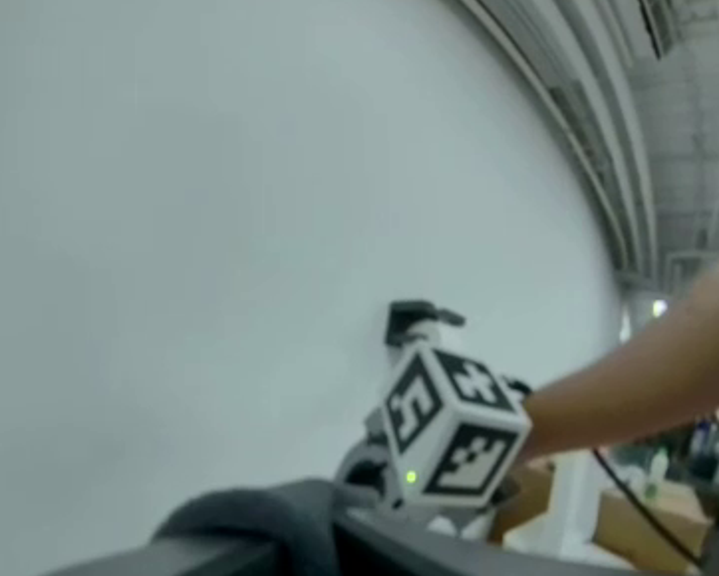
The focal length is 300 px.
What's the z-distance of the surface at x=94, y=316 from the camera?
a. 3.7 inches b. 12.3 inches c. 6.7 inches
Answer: b
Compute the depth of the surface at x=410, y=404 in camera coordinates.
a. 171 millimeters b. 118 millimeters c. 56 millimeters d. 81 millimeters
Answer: a
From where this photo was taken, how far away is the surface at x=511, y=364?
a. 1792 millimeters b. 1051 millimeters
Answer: b
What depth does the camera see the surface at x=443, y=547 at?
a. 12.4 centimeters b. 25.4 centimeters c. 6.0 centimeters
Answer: c
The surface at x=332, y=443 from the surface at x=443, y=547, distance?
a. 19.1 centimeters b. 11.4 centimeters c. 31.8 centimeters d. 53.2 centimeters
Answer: d
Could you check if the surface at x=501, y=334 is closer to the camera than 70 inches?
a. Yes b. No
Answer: a
